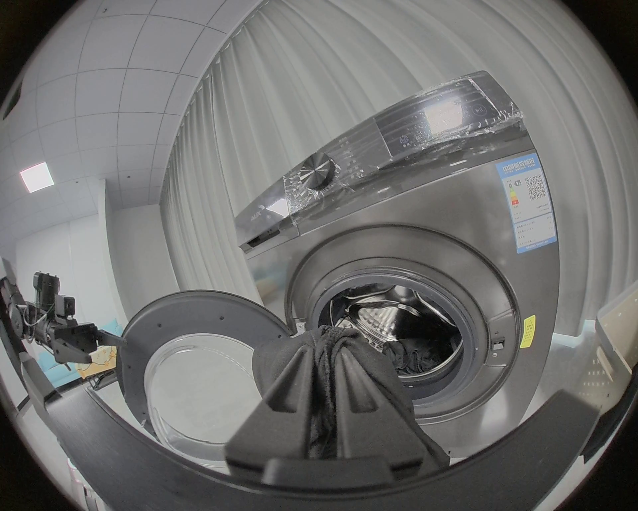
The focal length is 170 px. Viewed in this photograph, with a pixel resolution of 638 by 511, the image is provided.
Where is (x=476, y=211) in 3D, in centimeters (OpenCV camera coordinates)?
(18.6, -5.2, 15.7)

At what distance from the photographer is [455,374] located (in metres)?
0.222

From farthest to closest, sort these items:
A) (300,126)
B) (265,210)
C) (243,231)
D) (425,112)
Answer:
(300,126)
(243,231)
(265,210)
(425,112)

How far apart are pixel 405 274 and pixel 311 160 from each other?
0.751ft

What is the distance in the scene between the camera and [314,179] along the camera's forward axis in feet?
0.834

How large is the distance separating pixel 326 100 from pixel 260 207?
0.697m

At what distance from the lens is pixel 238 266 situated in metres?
1.263

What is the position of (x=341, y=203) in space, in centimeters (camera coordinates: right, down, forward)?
(3.3, -7.8, 25.2)

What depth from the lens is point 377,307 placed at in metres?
0.593

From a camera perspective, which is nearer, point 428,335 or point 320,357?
point 320,357

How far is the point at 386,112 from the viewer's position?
0.187 m

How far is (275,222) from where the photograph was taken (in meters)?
0.329

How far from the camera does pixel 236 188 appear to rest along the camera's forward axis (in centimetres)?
104.1

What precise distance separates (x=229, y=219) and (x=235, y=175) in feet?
1.086

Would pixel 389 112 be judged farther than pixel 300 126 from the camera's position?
No

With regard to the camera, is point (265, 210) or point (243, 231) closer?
point (265, 210)

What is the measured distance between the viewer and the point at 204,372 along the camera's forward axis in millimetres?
252

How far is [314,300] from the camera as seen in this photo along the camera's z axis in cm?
34.5

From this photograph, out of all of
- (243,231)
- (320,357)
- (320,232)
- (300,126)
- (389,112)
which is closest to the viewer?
(320,357)

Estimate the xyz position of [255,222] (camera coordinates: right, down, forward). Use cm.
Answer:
(-14.5, -7.4, 37.5)

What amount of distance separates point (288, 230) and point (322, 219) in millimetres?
80

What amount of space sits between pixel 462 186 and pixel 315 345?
22.7 centimetres

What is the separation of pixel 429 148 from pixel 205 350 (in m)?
0.475
